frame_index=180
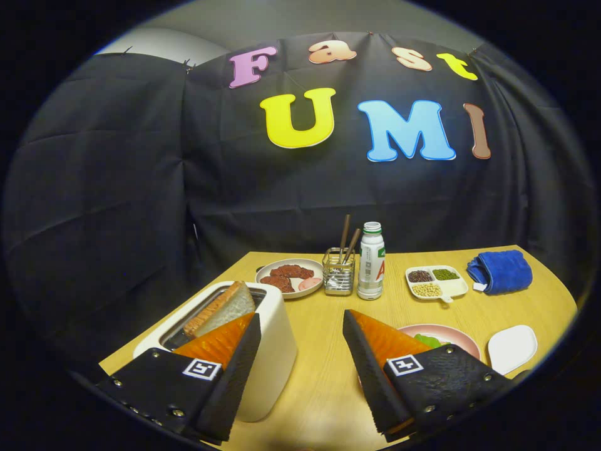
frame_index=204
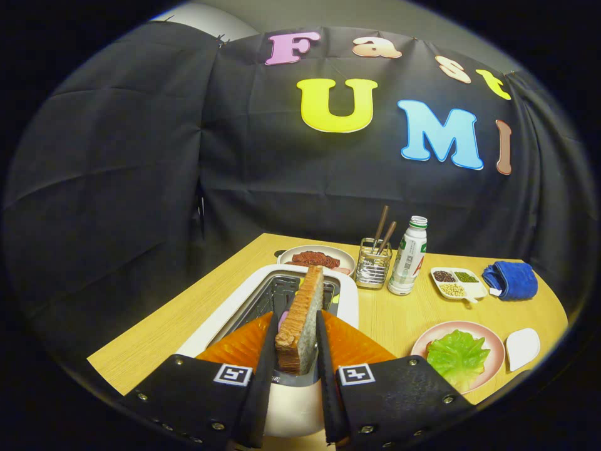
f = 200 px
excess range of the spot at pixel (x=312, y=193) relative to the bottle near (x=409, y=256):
39.8 cm
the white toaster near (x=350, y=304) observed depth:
16.9 cm
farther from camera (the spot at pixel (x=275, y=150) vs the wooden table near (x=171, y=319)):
The spot at pixel (x=275, y=150)
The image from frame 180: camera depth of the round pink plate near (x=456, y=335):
22.3 cm
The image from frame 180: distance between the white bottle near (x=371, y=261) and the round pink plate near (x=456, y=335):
25.2 cm
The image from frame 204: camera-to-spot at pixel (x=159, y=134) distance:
56.9 cm
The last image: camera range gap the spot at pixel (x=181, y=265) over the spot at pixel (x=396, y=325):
51.7 cm
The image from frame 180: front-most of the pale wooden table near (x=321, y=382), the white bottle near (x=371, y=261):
The pale wooden table
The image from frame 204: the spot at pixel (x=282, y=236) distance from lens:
77.6 cm
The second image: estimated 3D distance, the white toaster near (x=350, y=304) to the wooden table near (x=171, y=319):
36.0 cm
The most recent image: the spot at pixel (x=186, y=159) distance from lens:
74.4 cm
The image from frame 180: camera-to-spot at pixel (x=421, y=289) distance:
41.0 cm
